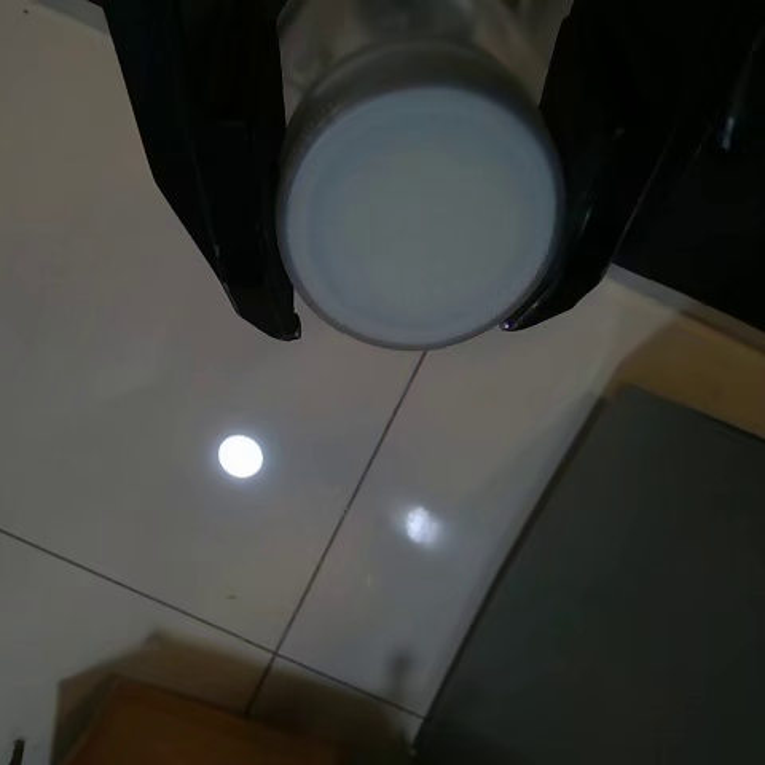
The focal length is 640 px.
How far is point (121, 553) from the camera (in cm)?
80.3
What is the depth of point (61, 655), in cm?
83.1
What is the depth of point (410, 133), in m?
0.07
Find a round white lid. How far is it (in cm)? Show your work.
Location: (419, 200)
Edges: (280, 210), (556, 221)
Apparent span = sqrt((556 - 280)^2 + (221 - 210)^2) = 276 px
True span: about 3.3 cm
Distance = focal length * true span / apparent span = 640 * 3.3 / 276 = 7.7 cm
